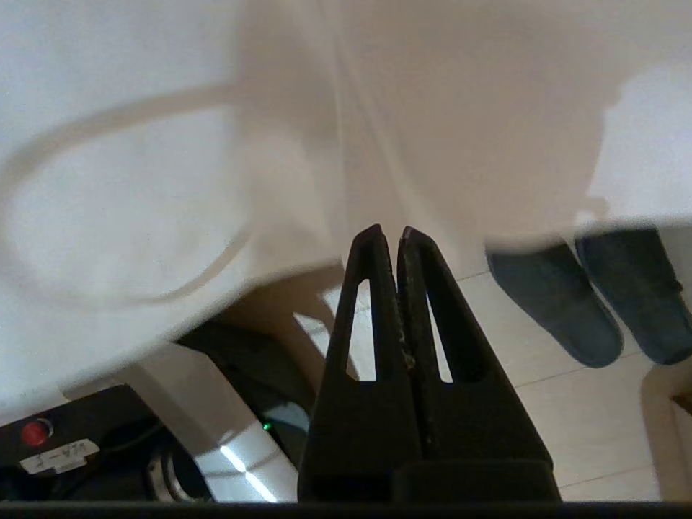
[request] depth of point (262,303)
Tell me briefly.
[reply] The camera is 74.7 centimeters from point (262,303).
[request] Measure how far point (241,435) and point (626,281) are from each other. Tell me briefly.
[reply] ~58.2 centimeters
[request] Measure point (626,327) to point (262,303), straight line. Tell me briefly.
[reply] It's about 59.4 centimeters.
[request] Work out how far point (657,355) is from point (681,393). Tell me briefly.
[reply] approx 9.5 centimeters
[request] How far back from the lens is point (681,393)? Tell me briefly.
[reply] 75.6 centimeters or so.
